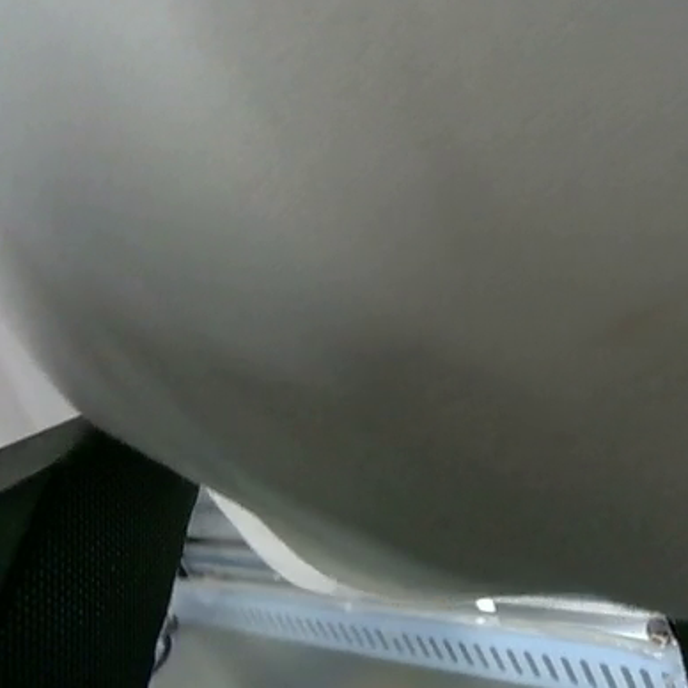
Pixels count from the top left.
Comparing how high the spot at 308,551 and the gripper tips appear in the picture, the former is lower.
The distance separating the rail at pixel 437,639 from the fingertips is 12.6 in.
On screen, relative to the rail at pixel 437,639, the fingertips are higher.
